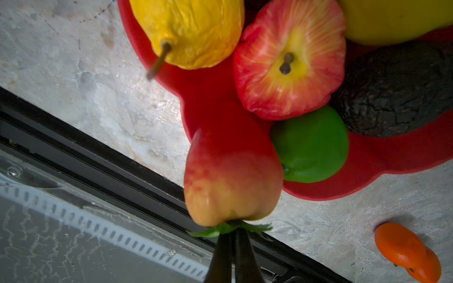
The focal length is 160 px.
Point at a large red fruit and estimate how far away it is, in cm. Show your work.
Pixel: (296, 28)
Opposite edges: (233, 60), (344, 60)
Span in pixels = 344 - 233 = 111 px
Actual span ≈ 5.5 cm
Distance = focal length × actual span / span in pixels = 160 × 5.5 / 111 = 7.9 cm
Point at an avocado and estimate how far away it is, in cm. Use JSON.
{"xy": [394, 93], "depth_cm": 9.3}
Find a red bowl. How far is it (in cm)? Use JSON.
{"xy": [416, 151], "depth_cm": 12.2}
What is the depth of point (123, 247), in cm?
23.6
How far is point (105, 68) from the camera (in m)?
0.145
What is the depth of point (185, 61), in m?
0.072
